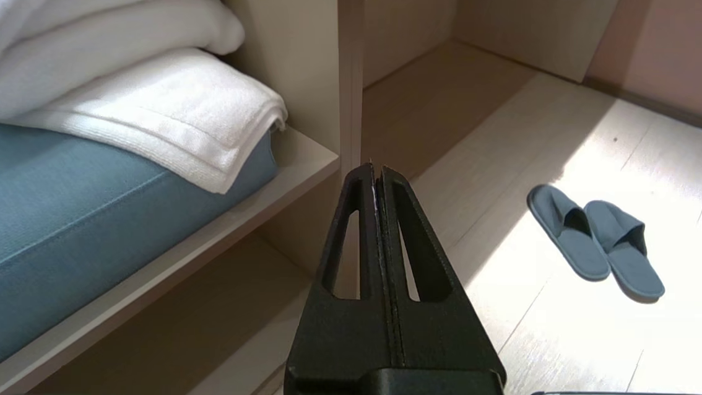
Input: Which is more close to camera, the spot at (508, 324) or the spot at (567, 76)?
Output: the spot at (508, 324)
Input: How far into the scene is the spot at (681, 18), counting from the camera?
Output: 114.8 centimeters
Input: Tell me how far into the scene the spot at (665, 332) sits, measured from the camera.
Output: 79.3 centimeters
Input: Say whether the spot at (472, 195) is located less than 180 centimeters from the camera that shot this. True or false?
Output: true
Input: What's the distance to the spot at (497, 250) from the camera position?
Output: 92.7 centimeters
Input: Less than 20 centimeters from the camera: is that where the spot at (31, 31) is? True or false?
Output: false
